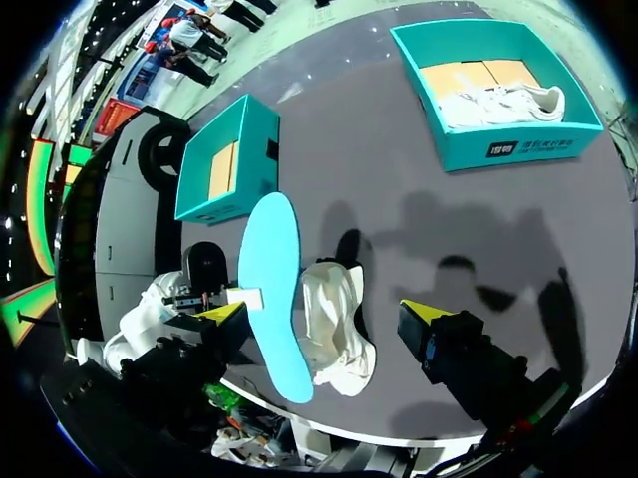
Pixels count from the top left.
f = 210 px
1. Tell me the distance from the viewpoint to pixel 445,151.
28.1 centimetres
2. Let me know the depth of pixel 306,369.
19.4 centimetres
3. Tell me whether pixel 413,390 is closer to the camera than pixel 289,346. Reply YES or NO.
NO
4. Is pixel 373,184 nearer the camera than pixel 473,287 is? Reply YES or NO.
NO
5. So how far away from us is pixel 393,264 in this picture?
37.7 centimetres
6. Estimate the distance that separates pixel 373,184 and pixel 473,287.
27.9 centimetres
